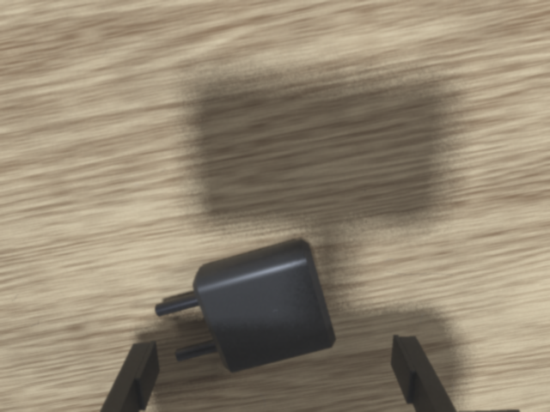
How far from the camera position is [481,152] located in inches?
5.04

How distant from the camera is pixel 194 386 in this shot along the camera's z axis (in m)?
0.154

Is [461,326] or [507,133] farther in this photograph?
[461,326]

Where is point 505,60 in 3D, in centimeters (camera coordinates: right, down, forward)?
(6.9, -4.3, 12.0)

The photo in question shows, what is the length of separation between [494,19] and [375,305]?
9.9cm

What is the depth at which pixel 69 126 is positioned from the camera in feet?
0.401

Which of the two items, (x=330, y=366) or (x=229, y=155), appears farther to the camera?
(x=330, y=366)

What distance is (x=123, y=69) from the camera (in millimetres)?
118

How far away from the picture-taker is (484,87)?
12.2cm

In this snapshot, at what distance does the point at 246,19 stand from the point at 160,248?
3.04 inches

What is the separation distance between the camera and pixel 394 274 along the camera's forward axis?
141 millimetres

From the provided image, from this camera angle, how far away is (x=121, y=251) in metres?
0.135

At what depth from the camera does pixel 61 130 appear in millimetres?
123

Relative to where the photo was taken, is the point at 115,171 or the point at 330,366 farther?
the point at 330,366

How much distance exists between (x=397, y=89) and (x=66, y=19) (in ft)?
0.321

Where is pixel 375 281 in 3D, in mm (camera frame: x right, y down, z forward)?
(36, 27, 142)
